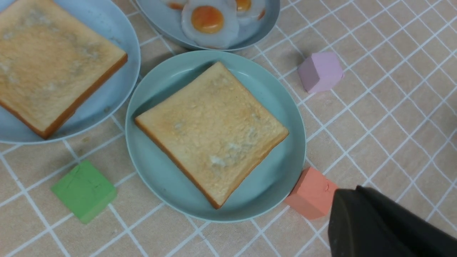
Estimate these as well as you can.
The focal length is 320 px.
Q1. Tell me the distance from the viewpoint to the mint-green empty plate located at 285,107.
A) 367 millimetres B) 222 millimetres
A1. A) 367 millimetres

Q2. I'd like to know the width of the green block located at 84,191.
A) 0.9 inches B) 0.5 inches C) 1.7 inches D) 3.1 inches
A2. C) 1.7 inches

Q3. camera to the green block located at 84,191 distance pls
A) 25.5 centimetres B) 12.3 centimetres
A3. A) 25.5 centimetres

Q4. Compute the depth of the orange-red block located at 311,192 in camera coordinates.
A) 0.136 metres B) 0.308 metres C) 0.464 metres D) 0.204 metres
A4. B) 0.308 metres

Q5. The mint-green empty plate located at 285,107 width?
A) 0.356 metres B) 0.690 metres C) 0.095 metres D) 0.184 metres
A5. D) 0.184 metres

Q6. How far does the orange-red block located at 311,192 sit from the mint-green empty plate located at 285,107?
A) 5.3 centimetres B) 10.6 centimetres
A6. B) 10.6 centimetres

